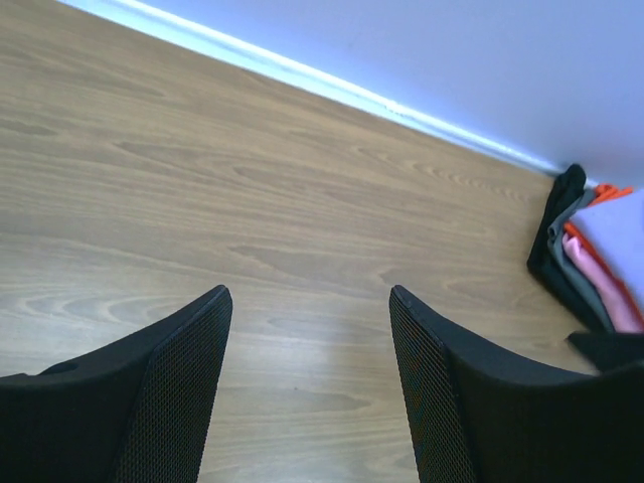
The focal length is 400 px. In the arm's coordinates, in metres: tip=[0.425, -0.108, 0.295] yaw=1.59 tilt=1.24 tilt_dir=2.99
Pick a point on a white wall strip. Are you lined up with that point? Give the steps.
White wall strip: at (166, 25)
Where the gripper would land, going straight down: (195, 346)
Error right in the picture ≈ -0.073 m
Error up in the picture ≈ 0.358 m
Picture right, in the arm's axes = (cos(yaw), sin(yaw)) = (cos(1.59), sin(1.59)) = (-0.019, 1.000)
Picture up, in the arm's axes = (-sin(yaw), cos(yaw)) = (-1.000, -0.019)
Move = error right × picture right + error up × picture up = -0.073 × (-0.019, 1.000) + 0.358 × (-1.000, -0.019) = (-0.357, -0.080) m
Goal = tip + move = (0.425, -0.108) + (-0.357, -0.080) = (0.068, -0.188) m
Length of the move = √((-0.357)² + (-0.080)²) = 0.366 m
Lined up (within 0.02 m)? 0.366 ≥ 0.02, so no
